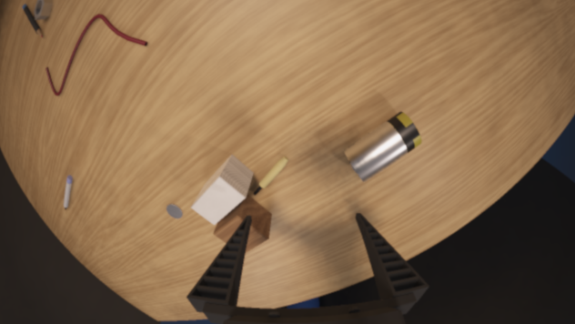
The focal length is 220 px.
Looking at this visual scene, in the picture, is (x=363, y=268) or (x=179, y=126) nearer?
(x=179, y=126)

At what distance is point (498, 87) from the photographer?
149 mm

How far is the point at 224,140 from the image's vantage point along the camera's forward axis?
18.8cm

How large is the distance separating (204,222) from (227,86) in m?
0.158

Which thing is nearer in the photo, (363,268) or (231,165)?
(231,165)

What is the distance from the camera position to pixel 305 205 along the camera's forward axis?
0.717 feet

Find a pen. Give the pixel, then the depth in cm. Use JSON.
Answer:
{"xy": [67, 191], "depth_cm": 21.9}

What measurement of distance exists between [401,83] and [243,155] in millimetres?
156

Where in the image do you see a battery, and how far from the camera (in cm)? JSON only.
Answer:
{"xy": [383, 146], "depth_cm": 15.5}

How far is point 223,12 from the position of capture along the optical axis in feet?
0.451

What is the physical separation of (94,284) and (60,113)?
0.500 m

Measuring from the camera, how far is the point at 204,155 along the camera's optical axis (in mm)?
195

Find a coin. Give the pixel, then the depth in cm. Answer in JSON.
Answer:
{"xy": [174, 211], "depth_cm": 22.7}

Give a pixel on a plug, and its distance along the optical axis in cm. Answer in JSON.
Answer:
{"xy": [271, 174], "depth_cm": 19.4}

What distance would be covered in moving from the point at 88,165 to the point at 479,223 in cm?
88.2

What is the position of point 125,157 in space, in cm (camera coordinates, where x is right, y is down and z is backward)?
(-18.7, -0.5, -19.8)

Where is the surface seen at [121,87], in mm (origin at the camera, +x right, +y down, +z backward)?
(-167, -75, -163)

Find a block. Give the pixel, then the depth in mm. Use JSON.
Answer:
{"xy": [223, 190], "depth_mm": 163}

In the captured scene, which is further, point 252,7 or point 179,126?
point 179,126

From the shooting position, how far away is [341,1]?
0.433ft

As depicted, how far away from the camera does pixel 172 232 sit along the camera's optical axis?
24.7 cm

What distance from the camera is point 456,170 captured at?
197 millimetres
